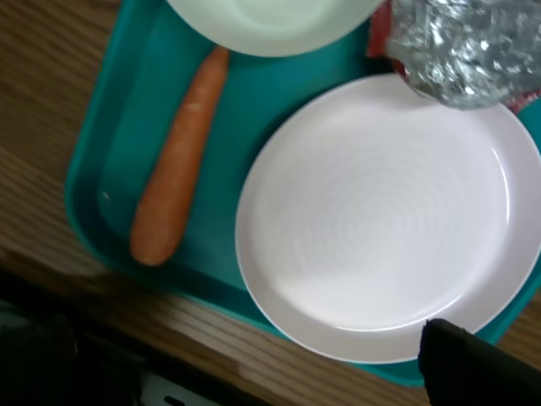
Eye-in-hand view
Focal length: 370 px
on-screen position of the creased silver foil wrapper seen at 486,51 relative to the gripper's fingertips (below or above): Above.
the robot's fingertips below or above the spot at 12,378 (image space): Above.
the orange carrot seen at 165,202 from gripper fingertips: 13.0 cm.
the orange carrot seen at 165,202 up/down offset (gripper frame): Down by 2.0 cm.
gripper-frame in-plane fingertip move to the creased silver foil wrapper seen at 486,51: Right by 11.1 cm and up by 6.2 cm.
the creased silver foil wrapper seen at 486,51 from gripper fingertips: 16.9 cm.
